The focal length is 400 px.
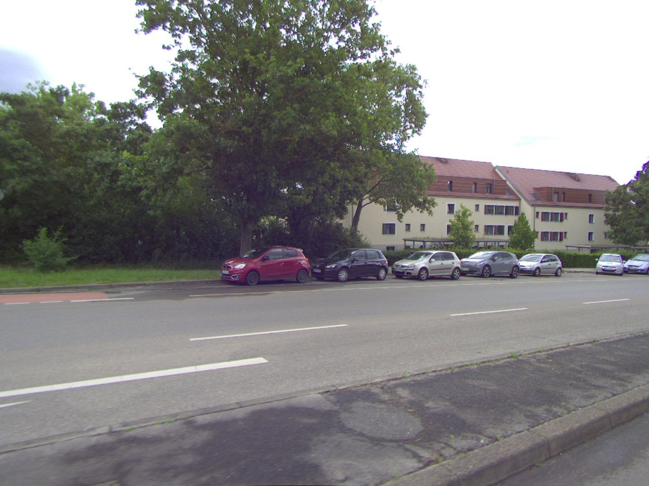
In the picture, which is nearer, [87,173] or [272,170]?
[272,170]

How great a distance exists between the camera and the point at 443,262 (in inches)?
841

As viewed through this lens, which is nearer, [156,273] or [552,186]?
[156,273]

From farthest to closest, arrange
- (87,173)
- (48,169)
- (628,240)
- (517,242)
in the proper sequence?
(628,240) > (517,242) > (87,173) > (48,169)

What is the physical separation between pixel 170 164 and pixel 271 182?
4131mm

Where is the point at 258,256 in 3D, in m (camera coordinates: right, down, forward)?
(-2.55, 0.50, 15.20)

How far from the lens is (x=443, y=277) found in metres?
20.5

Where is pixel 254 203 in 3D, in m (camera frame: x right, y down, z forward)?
(-3.24, -1.73, 18.16)

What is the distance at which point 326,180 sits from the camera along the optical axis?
20.7 m

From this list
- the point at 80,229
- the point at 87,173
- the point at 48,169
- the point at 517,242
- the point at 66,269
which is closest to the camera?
the point at 66,269

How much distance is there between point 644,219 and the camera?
132ft

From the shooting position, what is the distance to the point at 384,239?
51.4 metres

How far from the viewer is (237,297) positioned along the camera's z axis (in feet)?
35.6

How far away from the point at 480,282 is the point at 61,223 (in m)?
20.4

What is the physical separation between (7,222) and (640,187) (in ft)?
164

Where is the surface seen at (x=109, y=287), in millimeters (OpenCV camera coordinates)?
(-6897, 1371, 12398)

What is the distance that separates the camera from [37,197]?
18280 millimetres

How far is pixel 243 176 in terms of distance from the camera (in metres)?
16.9

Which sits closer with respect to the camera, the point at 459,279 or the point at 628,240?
the point at 459,279

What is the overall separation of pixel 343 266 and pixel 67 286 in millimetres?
10579

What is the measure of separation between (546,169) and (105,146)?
69.7 m

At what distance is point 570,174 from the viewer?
235ft

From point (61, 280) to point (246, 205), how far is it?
7.72 meters
